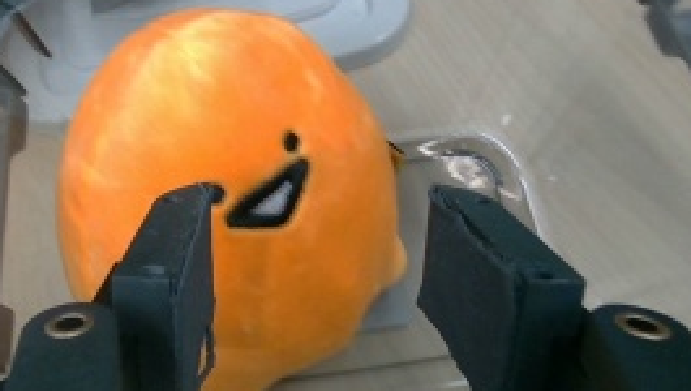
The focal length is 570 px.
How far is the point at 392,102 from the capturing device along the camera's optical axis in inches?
12.30

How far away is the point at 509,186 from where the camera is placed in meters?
0.297

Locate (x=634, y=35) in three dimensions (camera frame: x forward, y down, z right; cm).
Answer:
(21.3, -5.6, 10.0)

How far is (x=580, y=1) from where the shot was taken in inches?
8.84

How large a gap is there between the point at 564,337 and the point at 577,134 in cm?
25.6

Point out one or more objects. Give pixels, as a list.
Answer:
- toy (222,202)

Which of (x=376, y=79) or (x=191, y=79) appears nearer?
(x=191, y=79)

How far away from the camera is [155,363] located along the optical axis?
71 mm

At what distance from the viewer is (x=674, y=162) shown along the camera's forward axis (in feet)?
1.006

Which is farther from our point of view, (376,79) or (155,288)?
(376,79)

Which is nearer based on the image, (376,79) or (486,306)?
(486,306)

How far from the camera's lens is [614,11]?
21.8cm

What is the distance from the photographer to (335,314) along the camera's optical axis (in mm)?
186

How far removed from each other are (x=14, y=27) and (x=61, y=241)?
7.4 centimetres

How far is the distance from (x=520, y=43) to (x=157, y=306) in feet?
0.737

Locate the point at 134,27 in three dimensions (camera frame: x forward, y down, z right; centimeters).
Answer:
(20.2, -6.3, -7.9)

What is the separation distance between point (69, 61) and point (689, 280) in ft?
0.940

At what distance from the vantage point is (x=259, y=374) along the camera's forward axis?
19.0 centimetres
